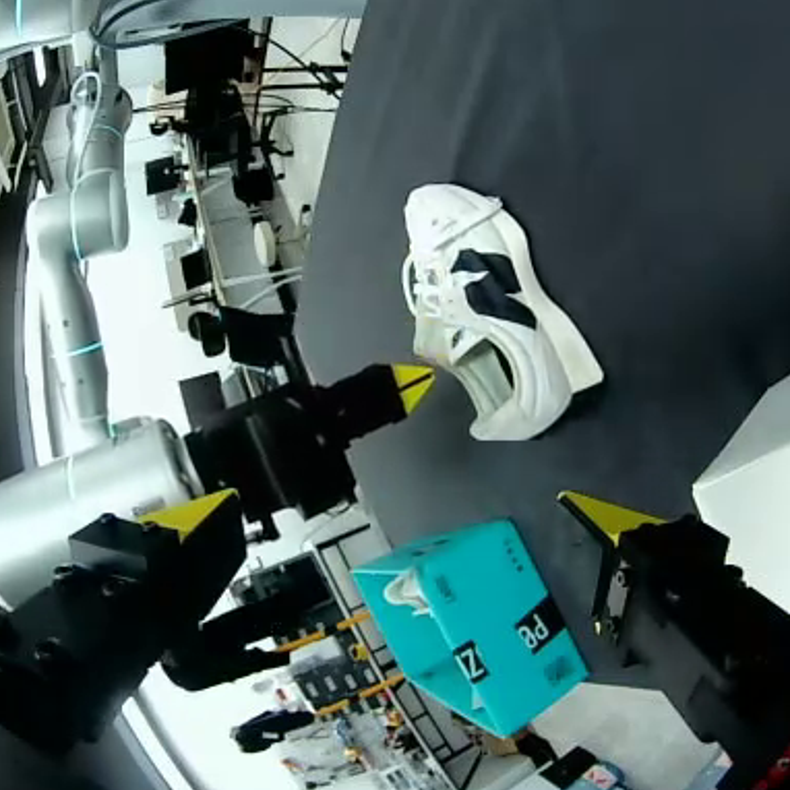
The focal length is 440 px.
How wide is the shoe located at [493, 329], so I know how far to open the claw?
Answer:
Around 0.131 m.
